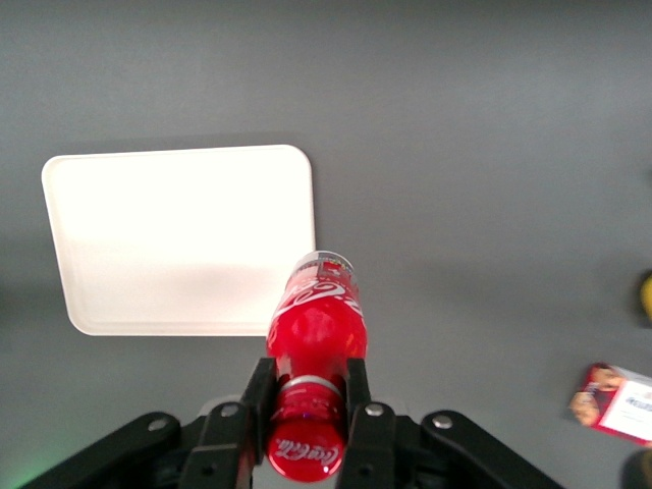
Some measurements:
If air were blown at the tray located at (154, 234) from the photo's middle outward, which way would the tray located at (154, 234) be pushed, right or left?
Left.
Within the frame, could more equal-width items be lined up side by side to the left of the tray located at (154, 234) than to its right?
No.
